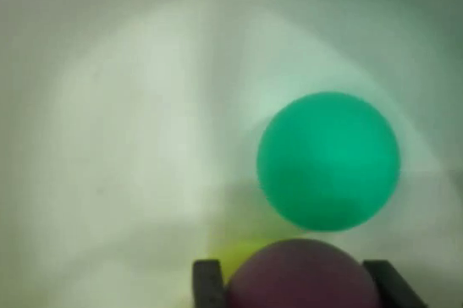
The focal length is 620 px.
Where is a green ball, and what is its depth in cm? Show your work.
Location: (327, 151)
Edges: (257, 161), (399, 161)
Size in pixels = 399 − 257 = 142 px
Real size ≈ 4.3 cm
Depth = focal length × real size ÷ size in pixels = 620 × 4.3 ÷ 142 = 18.8 cm
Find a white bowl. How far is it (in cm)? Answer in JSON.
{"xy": [165, 22], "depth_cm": 18.3}
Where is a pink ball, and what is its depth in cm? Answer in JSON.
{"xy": [304, 305], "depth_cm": 14.5}
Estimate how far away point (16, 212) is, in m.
0.20
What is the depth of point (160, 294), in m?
0.22
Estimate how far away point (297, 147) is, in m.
0.18
